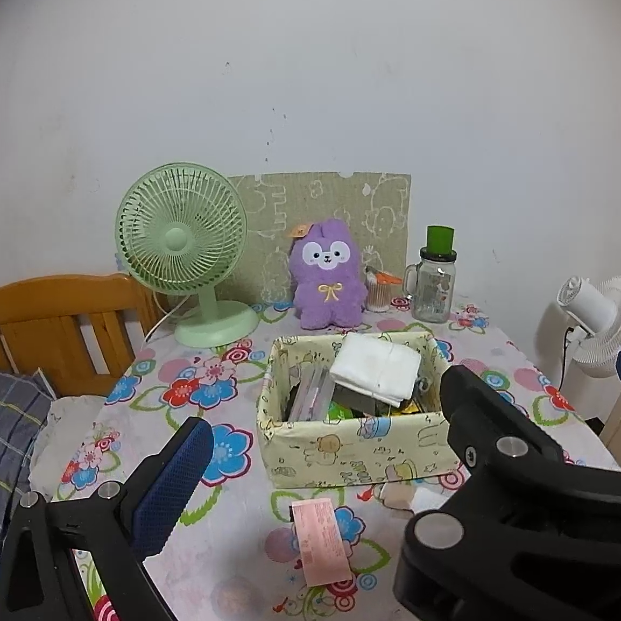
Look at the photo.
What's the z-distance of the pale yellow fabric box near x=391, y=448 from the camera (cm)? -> Its depth is about 28.4 centimetres.
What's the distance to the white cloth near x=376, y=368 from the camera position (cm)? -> Maybe 35.0 centimetres.
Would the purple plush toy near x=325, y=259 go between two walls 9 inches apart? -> Yes.
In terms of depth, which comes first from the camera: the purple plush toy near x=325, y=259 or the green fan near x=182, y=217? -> The green fan is nearer the lens.
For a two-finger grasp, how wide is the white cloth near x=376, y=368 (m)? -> 0.087 metres wide.
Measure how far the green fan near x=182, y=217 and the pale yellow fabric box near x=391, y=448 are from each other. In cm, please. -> Approximately 41.0 centimetres.
